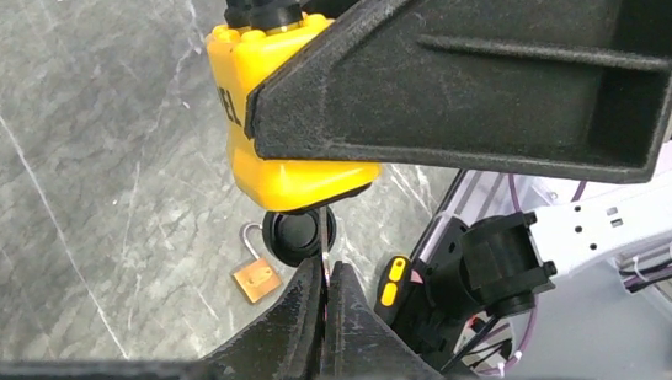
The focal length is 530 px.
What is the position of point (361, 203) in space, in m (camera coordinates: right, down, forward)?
(0.028, 0.015, 0.584)

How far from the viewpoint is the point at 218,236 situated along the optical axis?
486 millimetres

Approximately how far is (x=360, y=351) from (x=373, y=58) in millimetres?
52

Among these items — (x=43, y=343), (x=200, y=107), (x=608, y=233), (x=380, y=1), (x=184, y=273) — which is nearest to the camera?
(x=380, y=1)

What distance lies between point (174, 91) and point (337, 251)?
22.8cm

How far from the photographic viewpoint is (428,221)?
0.622 metres

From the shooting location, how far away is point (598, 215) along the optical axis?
43.0 cm

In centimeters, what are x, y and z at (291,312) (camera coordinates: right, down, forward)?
(-0.9, 2.4, 10.3)

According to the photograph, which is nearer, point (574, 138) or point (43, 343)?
point (574, 138)

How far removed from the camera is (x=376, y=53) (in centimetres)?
9.9

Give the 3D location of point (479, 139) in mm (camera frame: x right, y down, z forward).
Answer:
(30, -10, 110)

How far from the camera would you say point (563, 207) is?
0.444 metres

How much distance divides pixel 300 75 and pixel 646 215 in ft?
1.339

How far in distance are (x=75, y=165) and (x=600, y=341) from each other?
2.092 feet

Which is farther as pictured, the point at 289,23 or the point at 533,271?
the point at 533,271

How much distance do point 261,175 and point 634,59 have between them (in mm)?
76

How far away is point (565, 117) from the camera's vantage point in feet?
0.372

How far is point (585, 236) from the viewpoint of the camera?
43.1 centimetres

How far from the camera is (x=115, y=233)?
0.445m

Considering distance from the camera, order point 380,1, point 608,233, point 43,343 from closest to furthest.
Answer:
point 380,1, point 43,343, point 608,233

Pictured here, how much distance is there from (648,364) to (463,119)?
2.457 ft

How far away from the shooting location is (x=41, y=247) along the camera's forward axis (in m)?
0.413

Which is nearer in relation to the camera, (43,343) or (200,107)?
(43,343)
